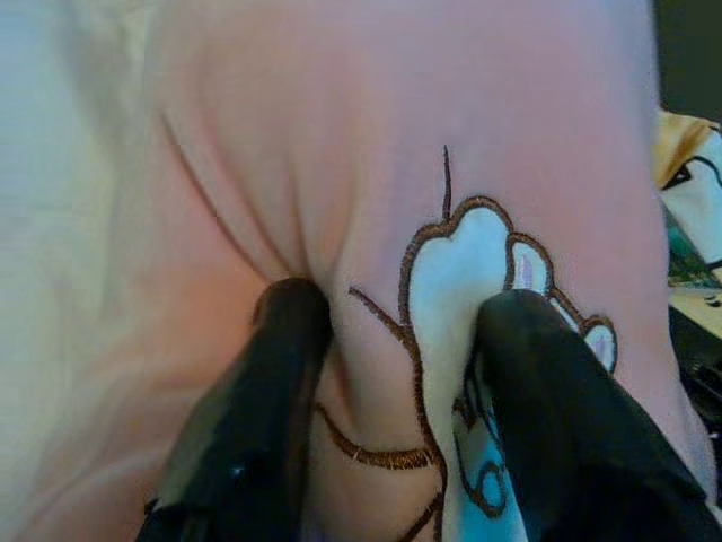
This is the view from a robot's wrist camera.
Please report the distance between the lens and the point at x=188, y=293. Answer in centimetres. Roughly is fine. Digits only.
11
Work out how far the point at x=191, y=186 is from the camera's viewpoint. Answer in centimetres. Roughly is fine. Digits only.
11
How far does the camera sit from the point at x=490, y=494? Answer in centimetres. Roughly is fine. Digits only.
8
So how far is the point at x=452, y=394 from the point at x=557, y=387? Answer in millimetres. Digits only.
23
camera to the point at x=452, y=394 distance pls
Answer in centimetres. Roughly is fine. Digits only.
9
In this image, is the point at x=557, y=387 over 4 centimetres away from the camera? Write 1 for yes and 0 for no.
1
